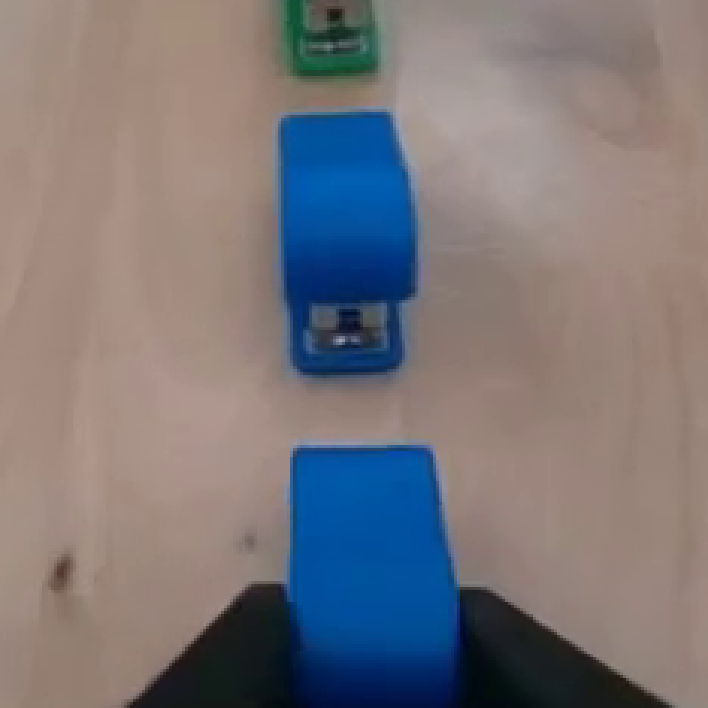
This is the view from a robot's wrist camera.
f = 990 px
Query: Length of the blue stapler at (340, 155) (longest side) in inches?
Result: 1.4
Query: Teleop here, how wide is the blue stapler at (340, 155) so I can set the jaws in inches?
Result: 0.7
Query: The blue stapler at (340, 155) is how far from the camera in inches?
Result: 5.2
